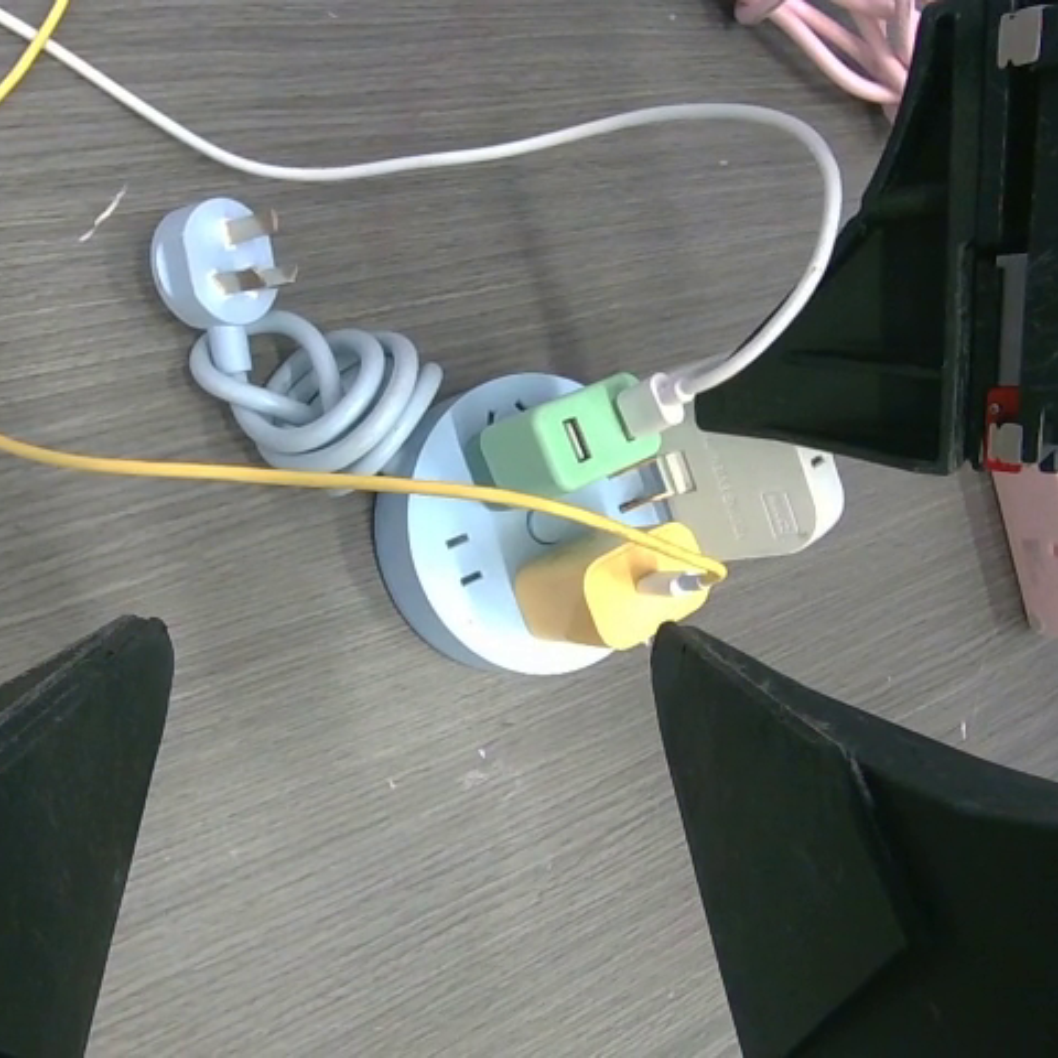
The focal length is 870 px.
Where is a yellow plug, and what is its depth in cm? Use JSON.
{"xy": [596, 589], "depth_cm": 24.3}
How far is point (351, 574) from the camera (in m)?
0.288
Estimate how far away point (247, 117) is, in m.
0.285
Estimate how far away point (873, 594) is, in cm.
38.3
